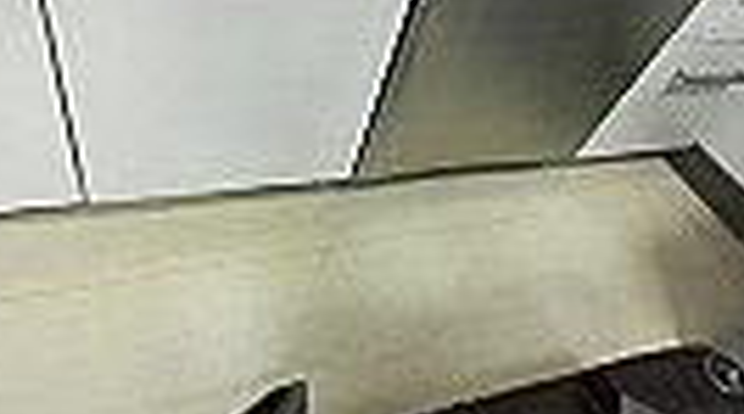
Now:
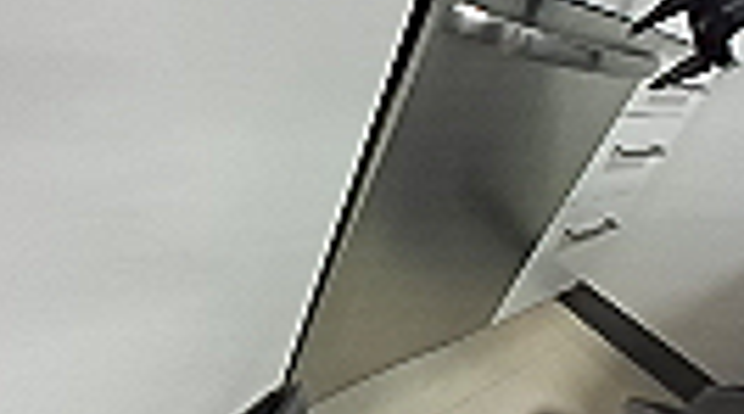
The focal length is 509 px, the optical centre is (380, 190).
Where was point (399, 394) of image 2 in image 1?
[472, 196]
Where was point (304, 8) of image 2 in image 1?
out of view
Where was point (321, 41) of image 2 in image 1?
out of view
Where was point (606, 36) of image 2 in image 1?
out of view
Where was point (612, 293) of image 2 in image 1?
[728, 161]
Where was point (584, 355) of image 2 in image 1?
[676, 213]
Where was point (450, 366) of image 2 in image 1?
[527, 187]
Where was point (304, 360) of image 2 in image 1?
[381, 127]
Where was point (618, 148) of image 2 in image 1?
out of view
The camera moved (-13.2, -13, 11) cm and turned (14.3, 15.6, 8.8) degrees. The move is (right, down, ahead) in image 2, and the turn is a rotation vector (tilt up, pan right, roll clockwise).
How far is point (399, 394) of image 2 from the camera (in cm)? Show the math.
In image 1: (472, 196)
Lens distortion: small
Without the rotation = (472, 196) rotated by (-14.3, -15.6, -8.8) degrees = (343, 322)
Shift in y = 322 − 394 = -72 px
Pixels from centre = 322 − 190 = 132 px
Depth = (focal length × move down − pixels from centre × move ahead) / shift = (509 × (-13) − 132 × 11) / (-72) = (-6617 − 1452) / (-72) = -8069 / (-72) = 112.1 cm
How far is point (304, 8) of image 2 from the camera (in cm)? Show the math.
In image 1: out of view, so can't triangulate
Depth by eye ≈ 44.5 cm
